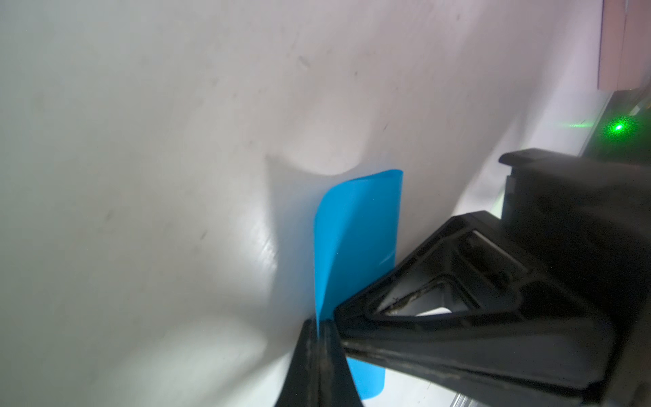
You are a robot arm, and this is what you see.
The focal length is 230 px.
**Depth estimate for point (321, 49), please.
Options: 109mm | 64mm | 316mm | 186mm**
64mm

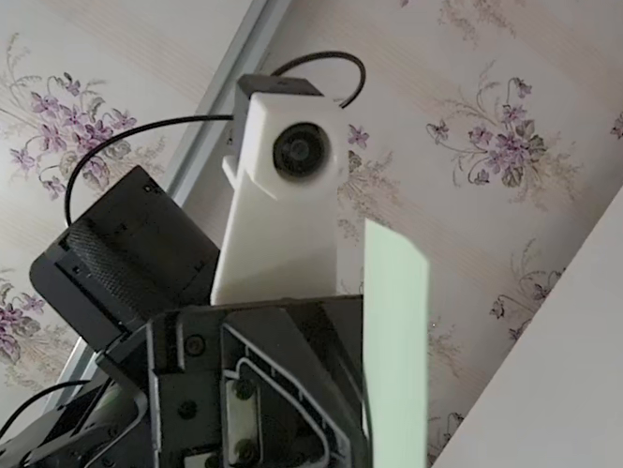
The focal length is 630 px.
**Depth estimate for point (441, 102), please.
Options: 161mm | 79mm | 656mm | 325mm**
656mm

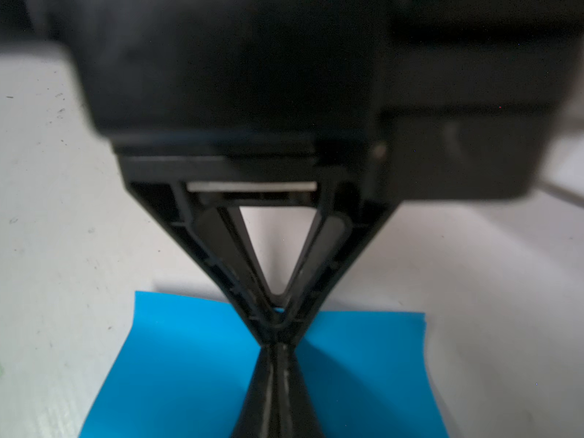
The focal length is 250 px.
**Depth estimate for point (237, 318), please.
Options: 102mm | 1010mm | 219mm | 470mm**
102mm

